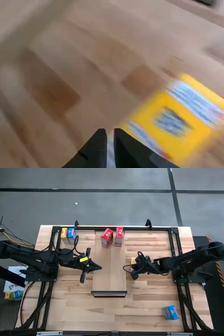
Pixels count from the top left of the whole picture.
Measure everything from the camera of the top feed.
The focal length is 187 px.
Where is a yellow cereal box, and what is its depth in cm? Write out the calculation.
Pixel: (182, 117)
Endpoints: (154, 93), (206, 146)
Apparent span = √((206 - 154)² + (146 - 93)²) = 74 px
Real span ≈ 7.2 cm
Distance from the camera = focal length × real span / apparent span = 187 × 7.2 / 74 = 18.2 cm
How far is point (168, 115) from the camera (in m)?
0.194
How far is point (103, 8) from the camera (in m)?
0.280
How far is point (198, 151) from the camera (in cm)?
17.5
